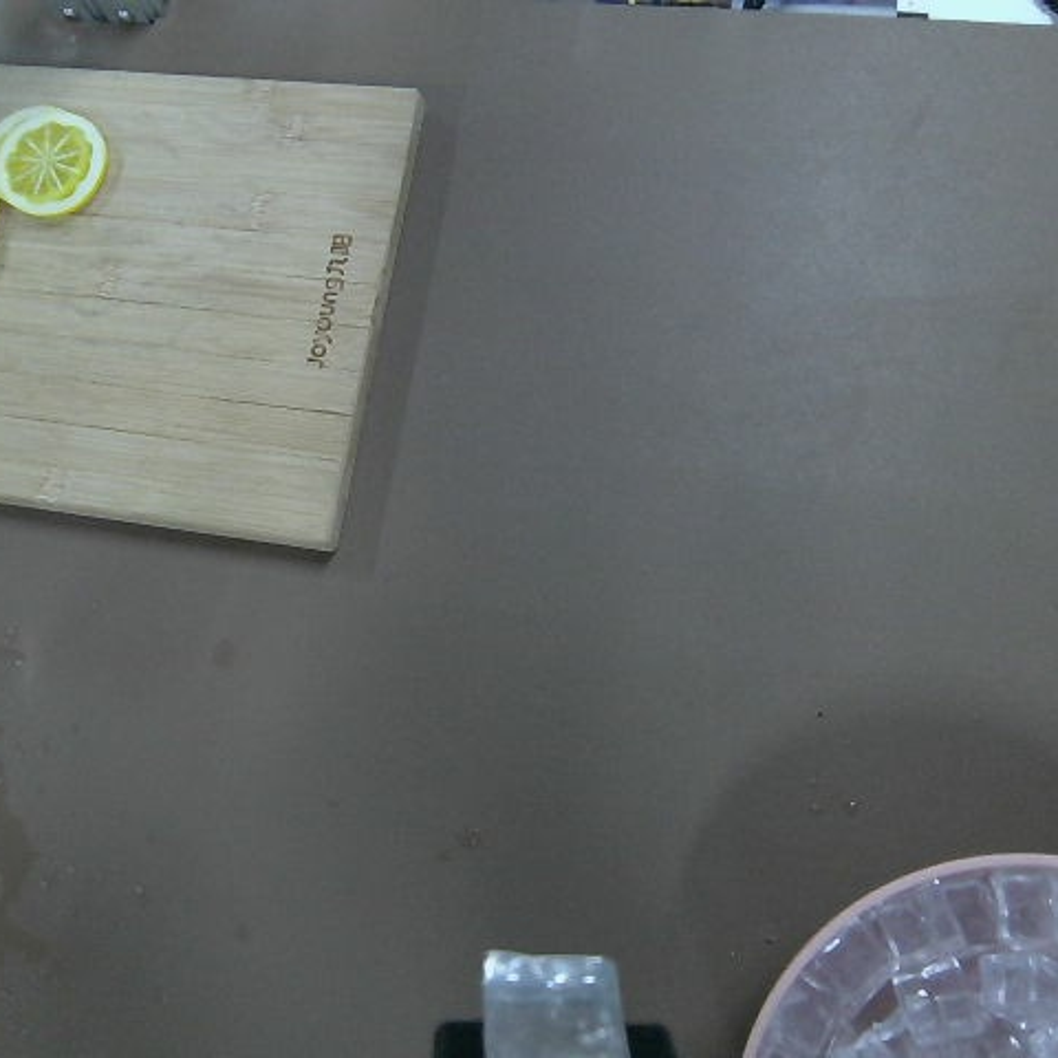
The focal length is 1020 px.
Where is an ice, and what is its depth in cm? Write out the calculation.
Pixel: (940, 1008)
Edge pixels: (905, 1018), (975, 991)
Apparent size = √((975 - 905)² + (1018 - 991)²) = 75 px
True size ≈ 2.6 cm
Distance from the camera = focal length × true size / apparent size = 1020 × 2.6 / 75 = 35.4 cm
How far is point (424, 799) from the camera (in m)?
0.46
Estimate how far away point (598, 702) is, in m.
0.45
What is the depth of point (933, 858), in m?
0.42
